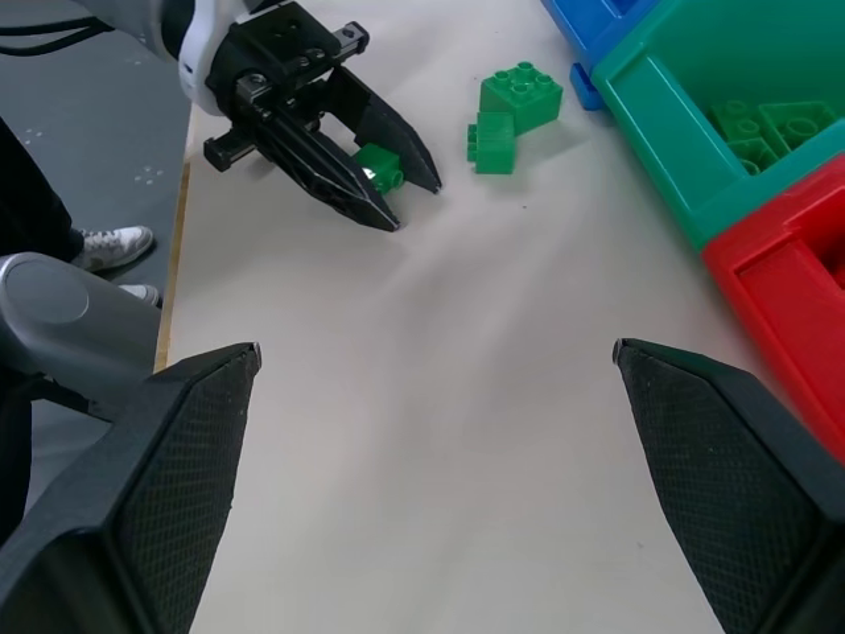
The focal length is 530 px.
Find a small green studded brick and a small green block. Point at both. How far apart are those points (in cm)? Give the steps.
Small green studded brick: pixel (491, 138), depth ~ 26.9 cm
Small green block: pixel (520, 91), depth ~ 27.4 cm
Gap across the image ~ 3.1 cm
Depth gap = 27.4 - 26.9 = 0.5 cm
Total distance = sqrt(gap across the image**2 + depth gap**2) = sqrt(3.1**2 + 0.5**2) = 3.1 cm
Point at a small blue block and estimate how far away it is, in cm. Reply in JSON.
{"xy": [590, 99], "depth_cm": 29.4}
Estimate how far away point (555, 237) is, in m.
0.250
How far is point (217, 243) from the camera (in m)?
0.252
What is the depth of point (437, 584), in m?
0.168
